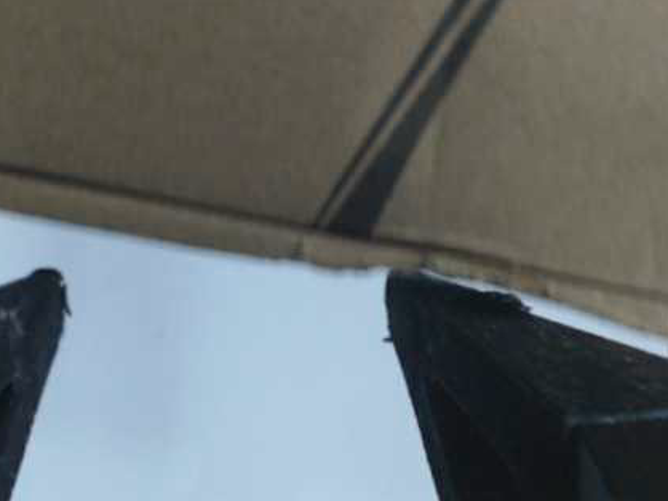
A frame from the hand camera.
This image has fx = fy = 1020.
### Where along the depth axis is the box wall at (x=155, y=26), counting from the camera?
about 4.9in

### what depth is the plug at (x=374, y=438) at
not in the image

